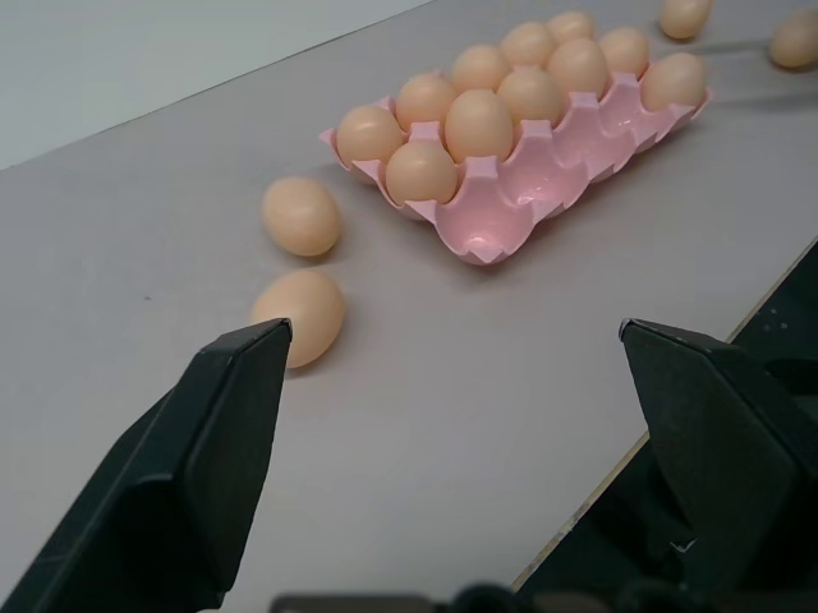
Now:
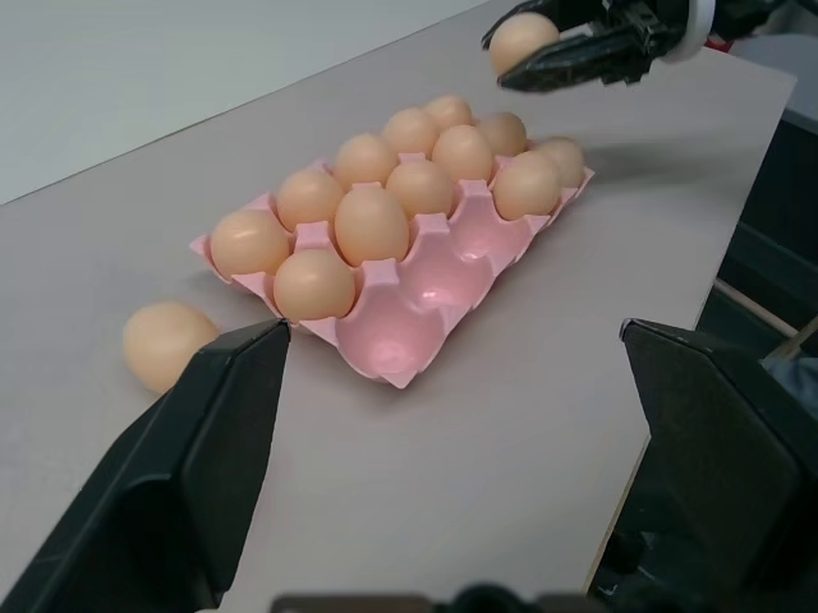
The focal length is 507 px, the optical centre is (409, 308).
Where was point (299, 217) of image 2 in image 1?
[414, 117]
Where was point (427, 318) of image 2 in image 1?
[520, 211]
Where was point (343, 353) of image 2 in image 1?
[439, 231]
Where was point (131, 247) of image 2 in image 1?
[271, 140]
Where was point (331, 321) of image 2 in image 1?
[432, 203]
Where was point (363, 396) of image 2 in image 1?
[454, 275]
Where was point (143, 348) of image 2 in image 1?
[278, 209]
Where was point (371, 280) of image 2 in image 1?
[472, 172]
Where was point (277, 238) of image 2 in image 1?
[393, 133]
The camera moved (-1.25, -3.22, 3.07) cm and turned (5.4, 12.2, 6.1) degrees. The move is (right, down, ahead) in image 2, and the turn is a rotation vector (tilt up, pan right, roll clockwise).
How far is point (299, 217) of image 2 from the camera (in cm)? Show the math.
In image 1: (414, 117)
Lens distortion: small
Without the rotation = (414, 117) rotated by (-5.4, -12.2, -6.1) degrees = (288, 172)
Shift in y = 172 − 217 = -45 px
Pixels from centre = 172 − 308 = -136 px
Depth = (focal length × move down − pixels from centre × move ahead) ÷ shift = (507 × (-3.22) − (-136) × 3.07) ÷ (-45) = (-1632.54 − (-417.52)) ÷ (-45) = -1215.02 ÷ (-45) = 27.0 cm
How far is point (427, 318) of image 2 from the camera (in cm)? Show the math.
In image 1: (520, 211)
Lens distortion: small
Without the rotation = (520, 211) rotated by (-5.4, -12.2, -6.1) degrees = (402, 256)
Shift in y = 256 − 318 = -62 px
Pixels from centre = 256 − 308 = -52 px
Depth = (focal length × move down − pixels from centre × move ahead) ÷ shift = (507 × (-3.22) − (-52) × 3.07) ÷ (-62) = (-1632.54 − (-159.64)) ÷ (-62) = -1472.9 ÷ (-62) = 23.8 cm
